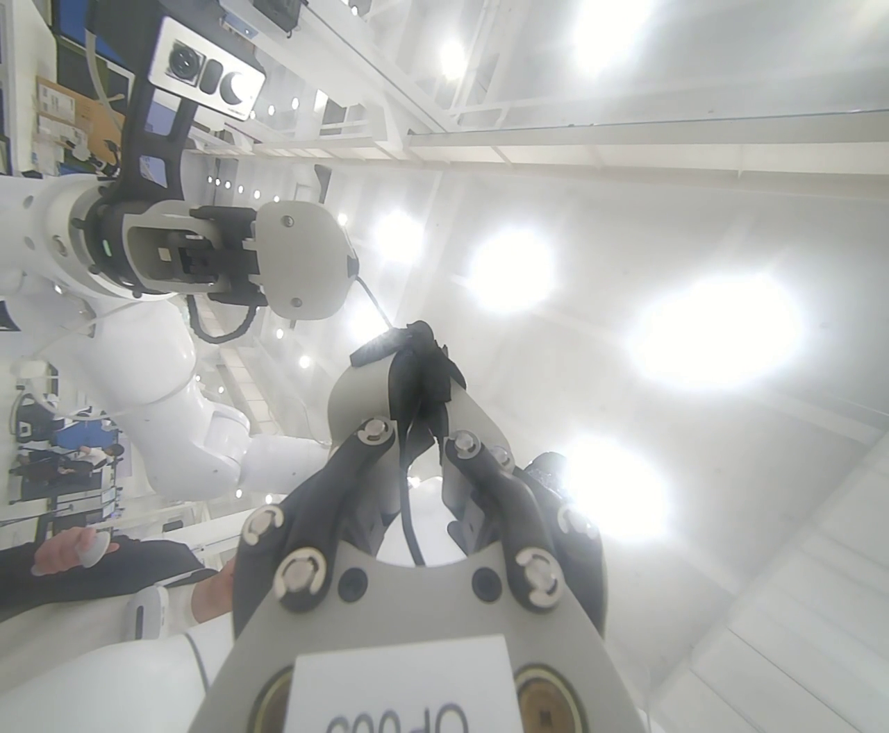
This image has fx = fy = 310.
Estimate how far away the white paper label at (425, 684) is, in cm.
4.9
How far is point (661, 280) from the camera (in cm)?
373.2
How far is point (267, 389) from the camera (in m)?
6.704
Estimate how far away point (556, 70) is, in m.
3.862
